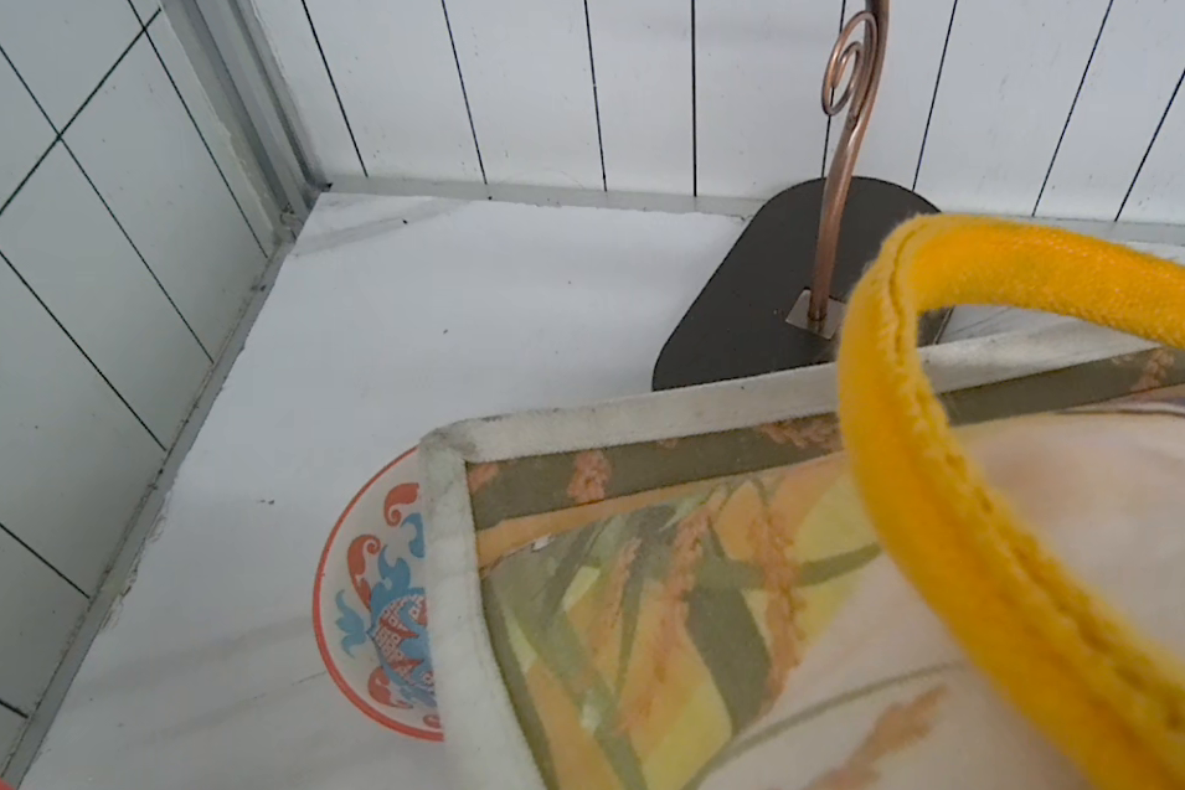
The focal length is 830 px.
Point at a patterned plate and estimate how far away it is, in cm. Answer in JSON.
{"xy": [369, 574], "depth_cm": 30.9}
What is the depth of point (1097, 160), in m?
0.480
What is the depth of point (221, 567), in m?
0.355
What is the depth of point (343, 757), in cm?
31.1
